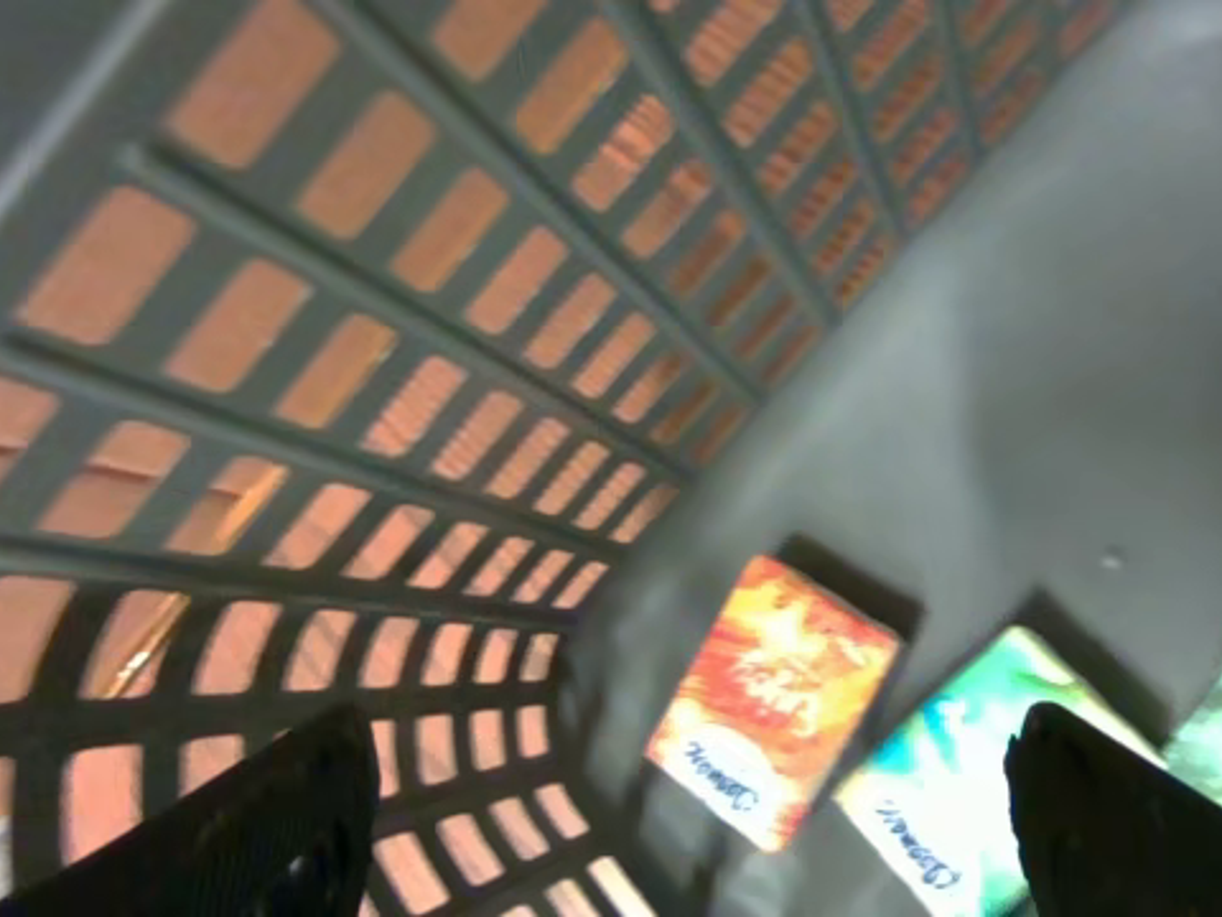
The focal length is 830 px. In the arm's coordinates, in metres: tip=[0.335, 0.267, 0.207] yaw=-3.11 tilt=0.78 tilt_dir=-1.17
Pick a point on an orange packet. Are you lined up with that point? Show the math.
Orange packet: pixel (795, 658)
Where the gripper would land if lowered straight down: (862, 708)
Gap right in the image ≈ -0.019 m
Gap up in the image ≈ 0.015 m
Image right, in the arm's axes = (cos(yaw), sin(yaw)) = (cos(-3.11), sin(-3.11)) = (-1.000, -0.032)
Image up, in the arm's axes = (-sin(yaw), cos(yaw)) = (0.032, -1.000)
Move = gap right × image right + gap up × image up = -0.019 × (-1.000, -0.032) + 0.015 × (0.032, -1.000) = (0.019, -0.014) m
New position = tip + move = (0.335, 0.267) + (0.019, -0.014) = (0.354, 0.253) m
Distance to move = √(0.019² + (-0.014)²) = 0.024 m
Lined up (within 0.02 m)? 0.024 ≥ 0.02, so no
